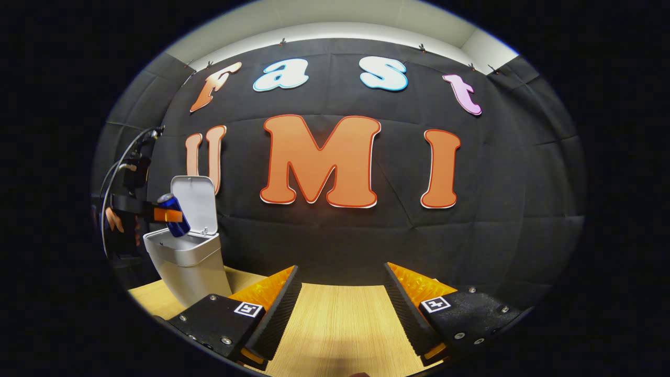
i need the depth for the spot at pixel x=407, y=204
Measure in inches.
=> 19.9 in
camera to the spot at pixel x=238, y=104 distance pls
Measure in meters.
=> 0.498 m
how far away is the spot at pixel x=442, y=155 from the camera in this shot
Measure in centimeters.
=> 48.3 cm
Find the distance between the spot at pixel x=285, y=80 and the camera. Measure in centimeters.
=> 49.6 cm
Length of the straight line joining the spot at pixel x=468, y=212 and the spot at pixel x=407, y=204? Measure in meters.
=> 0.291 m
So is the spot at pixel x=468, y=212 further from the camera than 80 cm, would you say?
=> no
